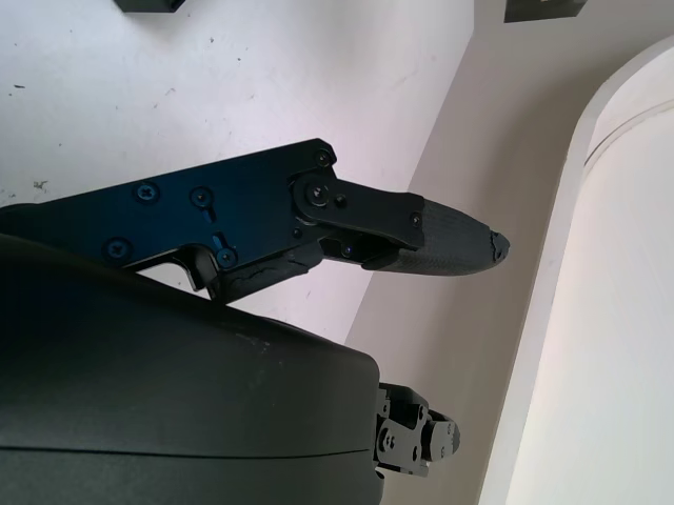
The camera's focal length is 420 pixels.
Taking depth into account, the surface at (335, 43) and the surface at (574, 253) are 0.838 meters apart.
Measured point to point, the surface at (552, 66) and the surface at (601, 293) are 0.634 meters apart.
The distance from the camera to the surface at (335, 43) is 0.428 meters.
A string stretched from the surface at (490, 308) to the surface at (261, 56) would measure 0.792 meters.
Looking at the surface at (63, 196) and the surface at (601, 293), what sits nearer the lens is the surface at (63, 196).
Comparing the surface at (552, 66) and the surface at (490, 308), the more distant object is the surface at (552, 66).
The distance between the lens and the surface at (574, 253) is 1.004 meters.
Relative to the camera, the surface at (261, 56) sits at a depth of 0.330 meters.
